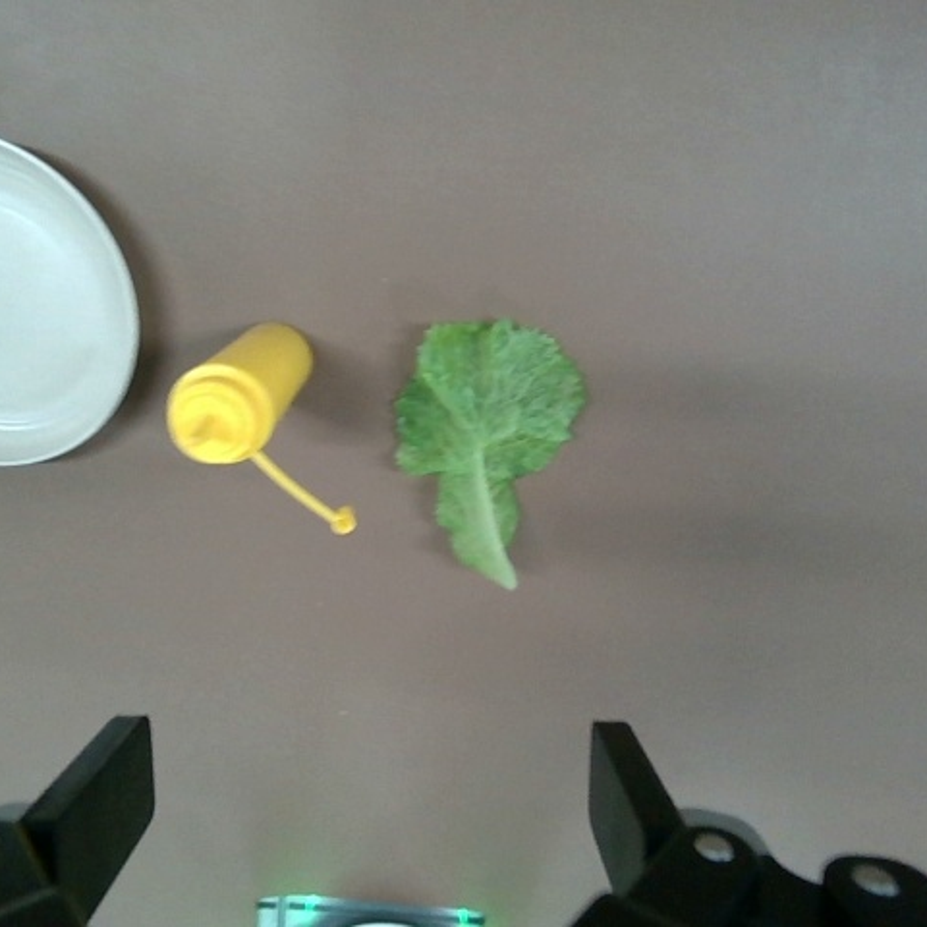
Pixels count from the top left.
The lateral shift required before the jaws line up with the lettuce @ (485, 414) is 5.0 cm to the right.
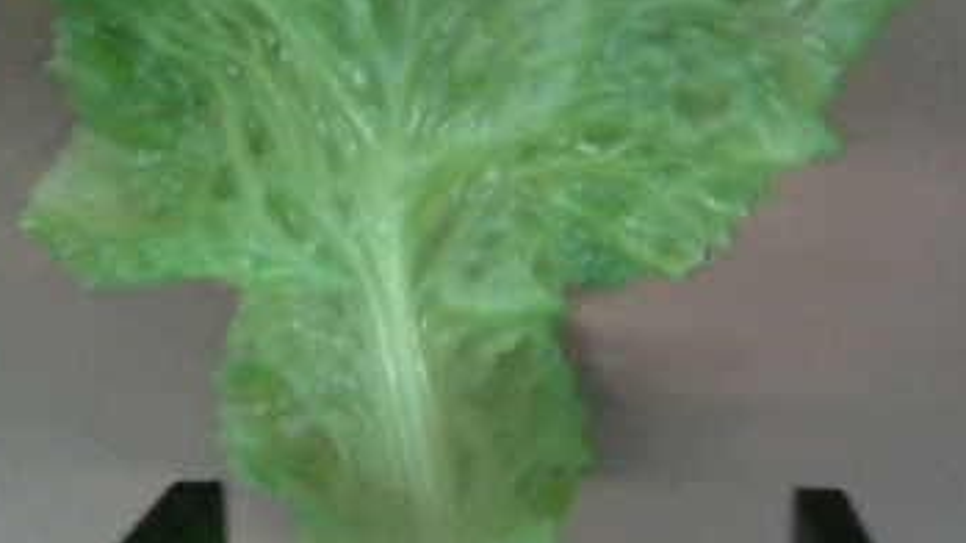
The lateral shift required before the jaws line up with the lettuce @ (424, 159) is 1.0 cm to the left.
